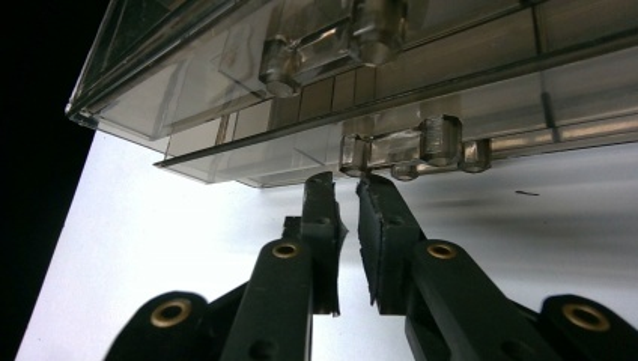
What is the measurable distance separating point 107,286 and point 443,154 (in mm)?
339

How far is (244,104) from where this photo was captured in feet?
0.296

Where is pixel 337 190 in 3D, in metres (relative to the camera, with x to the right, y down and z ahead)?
(0.010, 0.005, 0.164)

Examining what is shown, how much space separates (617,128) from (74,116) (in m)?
0.186

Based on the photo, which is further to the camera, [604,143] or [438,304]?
[604,143]

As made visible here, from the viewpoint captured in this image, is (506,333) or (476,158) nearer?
(506,333)

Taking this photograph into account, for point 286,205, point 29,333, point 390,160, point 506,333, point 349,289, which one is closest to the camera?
point 506,333

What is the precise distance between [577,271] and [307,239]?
0.281ft

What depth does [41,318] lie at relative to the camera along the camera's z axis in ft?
1.282

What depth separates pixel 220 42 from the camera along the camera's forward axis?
0.256 feet

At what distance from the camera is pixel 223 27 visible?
0.073m

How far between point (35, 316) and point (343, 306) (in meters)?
0.462

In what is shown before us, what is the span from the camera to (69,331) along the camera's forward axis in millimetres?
326

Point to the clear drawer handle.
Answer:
(410,151)

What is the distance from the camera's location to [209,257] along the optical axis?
0.704 feet

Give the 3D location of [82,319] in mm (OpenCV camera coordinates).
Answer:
(-231, 137, 317)

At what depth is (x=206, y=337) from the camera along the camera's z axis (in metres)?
0.057

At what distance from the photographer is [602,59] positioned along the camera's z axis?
2.05 inches
